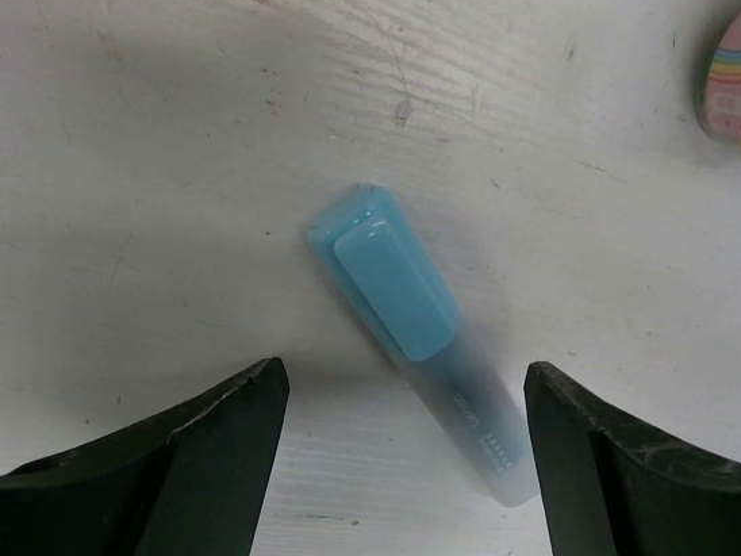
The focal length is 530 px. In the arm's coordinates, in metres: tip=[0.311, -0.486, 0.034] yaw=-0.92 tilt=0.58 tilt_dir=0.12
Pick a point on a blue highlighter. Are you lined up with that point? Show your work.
Blue highlighter: pixel (365, 240)
Where the gripper would land: (400, 366)
Error right in the image ~ -0.009 m
Error up in the image ~ 0.039 m
Image right, in the arm's axes = (cos(yaw), sin(yaw)) = (cos(-0.92), sin(-0.92)) = (0.606, -0.796)
Image up, in the arm's axes = (-sin(yaw), cos(yaw)) = (0.796, 0.606)
Move = error right * image right + error up * image up = -0.009 * (0.606, -0.796) + 0.039 * (0.796, 0.606) = (0.026, 0.031) m
Goal = tip + move = (0.311, -0.486) + (0.026, 0.031) = (0.337, -0.455) m
Distance to move = sqrt(0.026**2 + 0.031**2) = 0.040 m
Lined up (within 0.02 m)? 0.040 >= 0.02, so no
